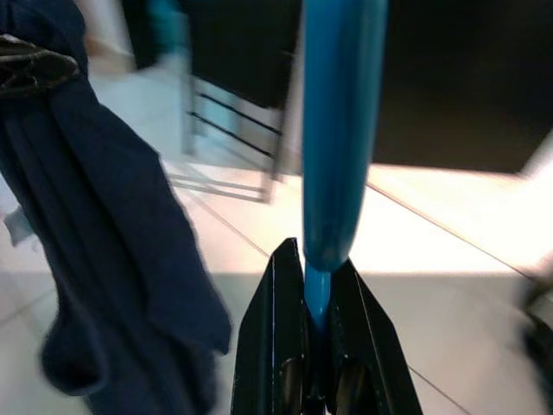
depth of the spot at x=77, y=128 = 0.20 m.
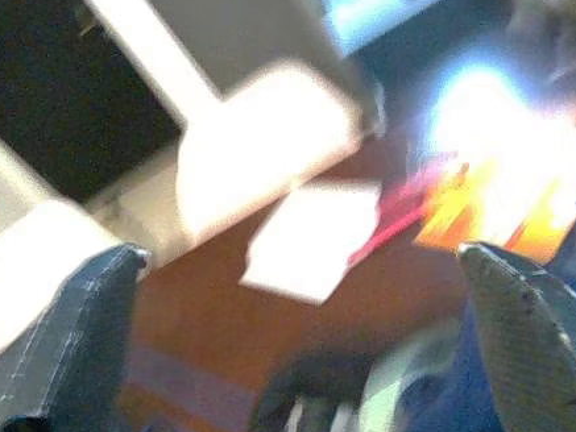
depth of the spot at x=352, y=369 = 0.44 m.
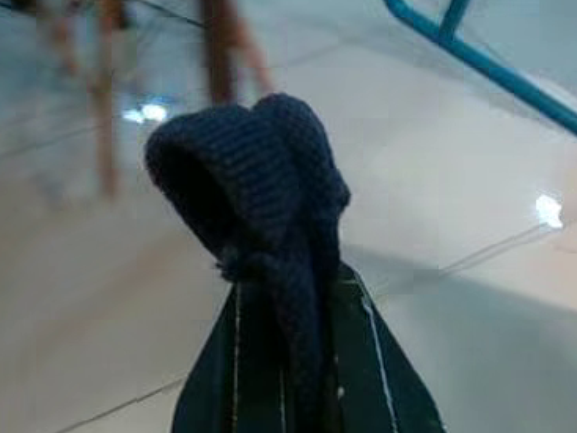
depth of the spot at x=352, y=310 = 0.08 m.
